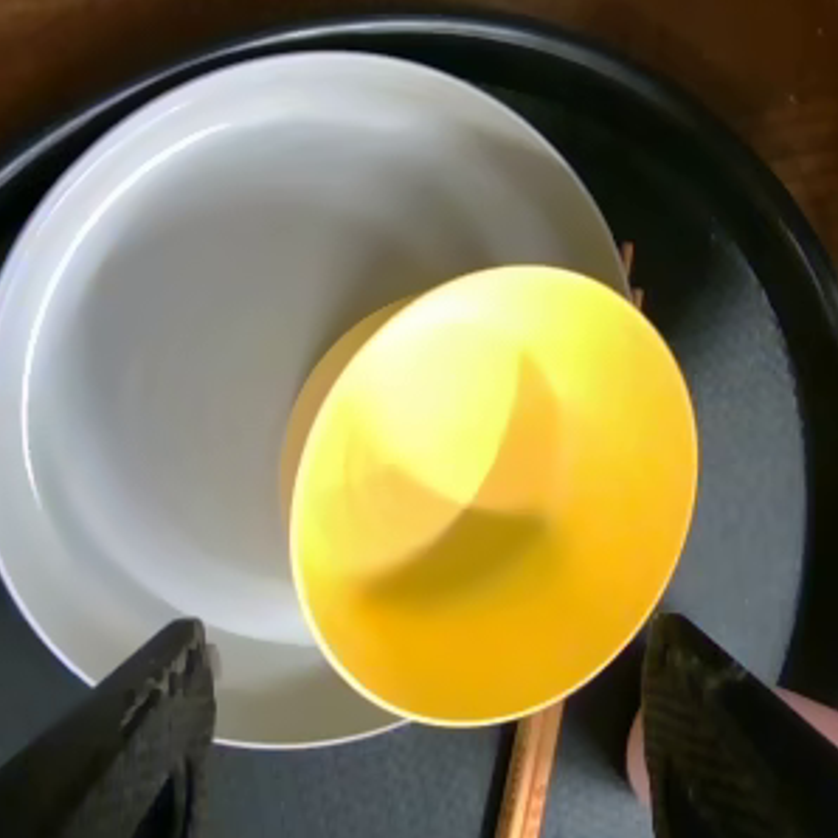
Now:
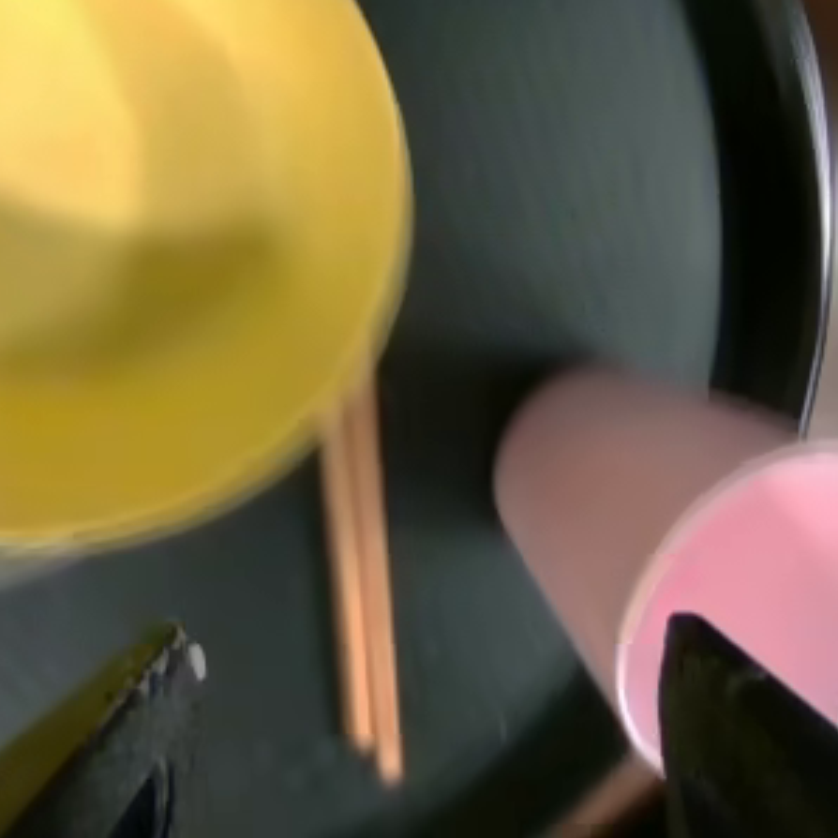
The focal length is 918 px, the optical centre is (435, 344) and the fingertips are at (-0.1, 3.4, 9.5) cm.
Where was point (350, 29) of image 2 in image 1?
[668, 382]
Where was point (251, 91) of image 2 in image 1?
[564, 431]
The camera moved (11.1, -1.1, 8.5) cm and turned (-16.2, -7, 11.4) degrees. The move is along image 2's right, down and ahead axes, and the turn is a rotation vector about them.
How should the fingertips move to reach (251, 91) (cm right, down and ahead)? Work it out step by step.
Same point in image 1: (564, 431)
Lens distortion: small
Corrected for the turn = (564, 431) rotated by (16.2, 7, -11.4) degrees = (673, 129)
Disparity in x = 673 - 251 = 422 px
Pixels from centre = 673 - 435 = 238 px
Depth = (focal length * move right - pixels from centre * move ahead) / disparity = (918 * 11.1 - 238 * 8.5) / 422 = (10189.8 - 2023) / 422 = 8166.8 / 422 = 19.4 cm
Right of the camera = (x - centre x) * depth / focal length = (251 - 435) * 19.4 / 918 = -3.9 cm
Down from the camera = (y - centre y) * depth / focal length = (91 - 344) * 19.4 / 918 = -5.3 cm
Offset = (right, down, depth) - fingertips = (-3.9, -5.3, 19.4) - (-0.1, 3.4, 9.5) = (-3.8, -8.7, 9.9) cm
Between the fingers? no
